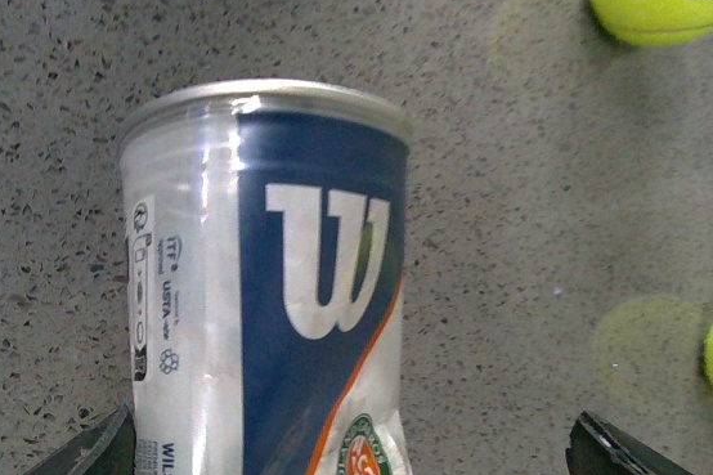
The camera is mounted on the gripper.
approach-axis distance from the fingertips to the can (mm): 10
the can sideways correction (mm; positive means right): -14
the yellow-green ball at pixel (x=645, y=19) lateral side relative to the gripper: right
Image up/down needed from the gripper's centerline for the can: up
Cam-frame fingertip up/down to face the yellow-green ball at pixel (x=645, y=19): up
TCP advance needed to reach the yellow-green ball at pixel (x=645, y=19) (mm): 165
